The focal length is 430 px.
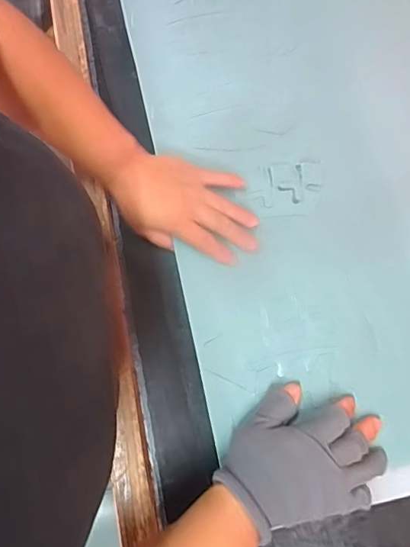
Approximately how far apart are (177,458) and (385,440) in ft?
0.626

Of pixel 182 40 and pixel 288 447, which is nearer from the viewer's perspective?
pixel 288 447

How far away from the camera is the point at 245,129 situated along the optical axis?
46.6 centimetres

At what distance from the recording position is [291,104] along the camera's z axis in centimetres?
47.8

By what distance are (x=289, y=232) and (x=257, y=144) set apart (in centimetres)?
9.9

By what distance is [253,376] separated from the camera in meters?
0.447

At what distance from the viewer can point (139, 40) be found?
0.443 meters

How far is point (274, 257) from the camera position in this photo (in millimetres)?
456

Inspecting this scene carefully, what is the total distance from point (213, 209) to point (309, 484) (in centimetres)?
23.7

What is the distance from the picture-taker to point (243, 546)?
0.384 meters

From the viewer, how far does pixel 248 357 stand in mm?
448

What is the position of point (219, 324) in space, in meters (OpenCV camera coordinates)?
(0.010, 0.044, 0.444)

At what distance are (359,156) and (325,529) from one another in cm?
36.3

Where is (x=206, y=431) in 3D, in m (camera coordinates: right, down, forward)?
(-0.003, 0.146, 0.465)

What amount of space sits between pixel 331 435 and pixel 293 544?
12.2cm

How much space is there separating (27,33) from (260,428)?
386 mm

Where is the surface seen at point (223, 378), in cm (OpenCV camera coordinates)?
(1.3, 9.2, 44.1)

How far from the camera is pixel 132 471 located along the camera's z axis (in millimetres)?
432

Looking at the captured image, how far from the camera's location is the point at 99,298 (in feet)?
0.865

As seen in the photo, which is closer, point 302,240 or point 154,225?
point 154,225

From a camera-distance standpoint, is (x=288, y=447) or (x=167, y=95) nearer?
(x=288, y=447)
